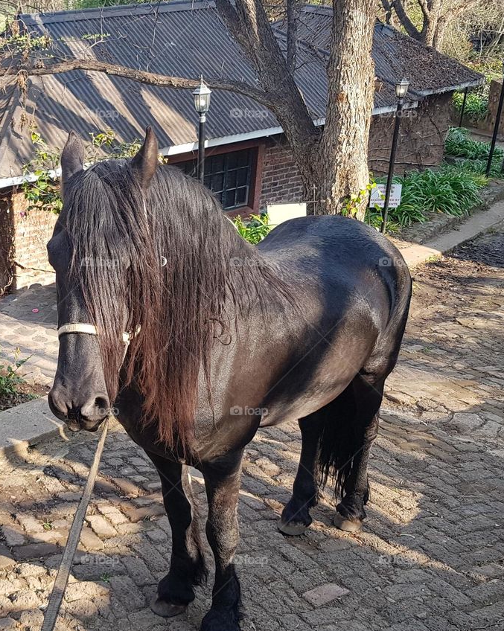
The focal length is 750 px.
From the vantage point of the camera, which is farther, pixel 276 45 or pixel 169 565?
pixel 276 45

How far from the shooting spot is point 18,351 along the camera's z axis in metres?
6.89

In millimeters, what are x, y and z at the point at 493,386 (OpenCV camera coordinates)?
(2384, 703, 7469)

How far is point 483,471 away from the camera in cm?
577

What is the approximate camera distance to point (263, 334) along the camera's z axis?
3.48 metres

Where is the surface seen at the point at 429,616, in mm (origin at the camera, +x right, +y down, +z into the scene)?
(980, 1667, 4146)

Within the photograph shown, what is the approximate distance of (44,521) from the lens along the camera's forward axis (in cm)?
452

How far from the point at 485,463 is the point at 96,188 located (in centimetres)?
437

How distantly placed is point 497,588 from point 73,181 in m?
3.41

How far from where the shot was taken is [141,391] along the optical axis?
303 centimetres

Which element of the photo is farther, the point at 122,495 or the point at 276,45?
the point at 276,45

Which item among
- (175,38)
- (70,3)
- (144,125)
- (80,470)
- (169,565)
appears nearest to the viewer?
(169,565)

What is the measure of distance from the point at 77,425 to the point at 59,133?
10.1 metres

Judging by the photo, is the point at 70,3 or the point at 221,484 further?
the point at 70,3

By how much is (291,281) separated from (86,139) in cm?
900

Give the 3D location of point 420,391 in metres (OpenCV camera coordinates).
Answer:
(1.60, 0.73, 7.17)

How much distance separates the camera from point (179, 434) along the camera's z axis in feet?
10.5

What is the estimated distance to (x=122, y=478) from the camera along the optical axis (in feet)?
16.8

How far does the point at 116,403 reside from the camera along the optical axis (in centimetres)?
316

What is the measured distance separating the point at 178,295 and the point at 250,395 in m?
0.77

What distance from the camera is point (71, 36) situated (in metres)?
13.8

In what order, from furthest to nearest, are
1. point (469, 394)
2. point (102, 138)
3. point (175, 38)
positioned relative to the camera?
point (175, 38) → point (102, 138) → point (469, 394)

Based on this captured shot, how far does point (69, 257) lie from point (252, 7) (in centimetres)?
898
